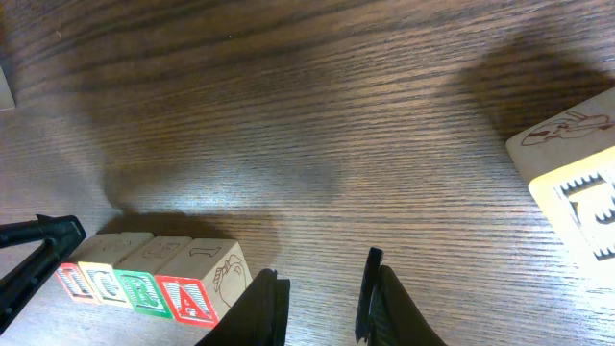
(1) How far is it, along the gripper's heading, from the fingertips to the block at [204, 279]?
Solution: 3.3 cm
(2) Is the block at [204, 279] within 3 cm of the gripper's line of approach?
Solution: no
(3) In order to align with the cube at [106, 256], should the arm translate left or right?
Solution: left
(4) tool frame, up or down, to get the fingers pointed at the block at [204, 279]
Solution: down
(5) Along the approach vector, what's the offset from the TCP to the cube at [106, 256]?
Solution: 6.3 cm
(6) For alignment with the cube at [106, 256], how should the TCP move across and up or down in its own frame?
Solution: left: 10.9 cm / down: 4.1 cm
